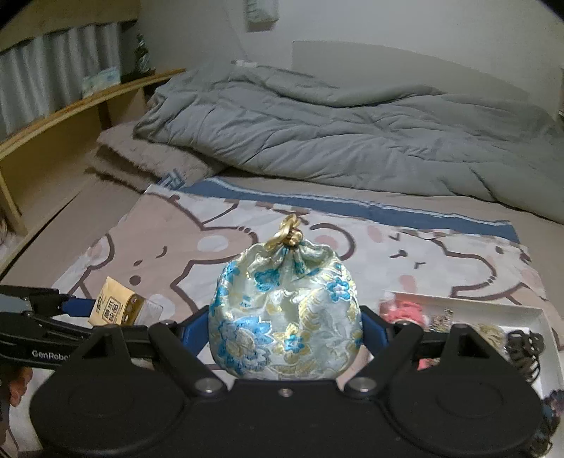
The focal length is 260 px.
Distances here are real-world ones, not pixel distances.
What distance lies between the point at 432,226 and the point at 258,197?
413 mm

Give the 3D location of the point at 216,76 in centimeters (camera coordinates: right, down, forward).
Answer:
(-26.7, -63.3, 81.6)

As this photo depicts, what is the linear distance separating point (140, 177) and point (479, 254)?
0.917m

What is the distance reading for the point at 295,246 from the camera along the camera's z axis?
0.132m

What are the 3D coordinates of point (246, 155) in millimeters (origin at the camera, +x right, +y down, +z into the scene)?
(-114, -250, 697)

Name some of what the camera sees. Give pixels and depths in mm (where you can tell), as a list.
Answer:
- wooden shelf [71,112]
- tissue pack [115,308]: 184 mm
- silk drawstring pouch [285,317]: 115 mm
- white tray [539,317]

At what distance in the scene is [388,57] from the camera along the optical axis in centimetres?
84.7

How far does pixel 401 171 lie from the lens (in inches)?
25.66

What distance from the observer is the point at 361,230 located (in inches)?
20.13

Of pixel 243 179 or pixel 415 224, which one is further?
pixel 243 179

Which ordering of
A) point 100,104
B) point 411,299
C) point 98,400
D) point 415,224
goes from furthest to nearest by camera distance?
point 100,104 > point 415,224 > point 411,299 > point 98,400

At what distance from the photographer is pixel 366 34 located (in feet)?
2.677

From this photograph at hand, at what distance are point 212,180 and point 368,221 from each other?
397mm

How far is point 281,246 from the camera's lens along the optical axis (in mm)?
133

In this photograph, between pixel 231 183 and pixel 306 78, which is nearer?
pixel 231 183

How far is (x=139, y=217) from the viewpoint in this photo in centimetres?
55.2

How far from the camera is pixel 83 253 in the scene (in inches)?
19.38

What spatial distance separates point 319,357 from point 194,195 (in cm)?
57.3
